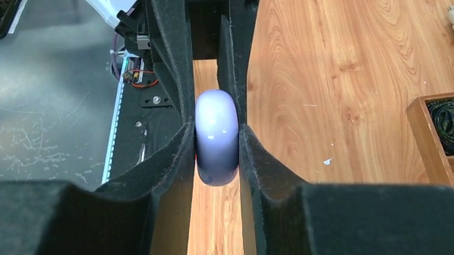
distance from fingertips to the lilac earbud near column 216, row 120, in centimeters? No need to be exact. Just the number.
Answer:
2
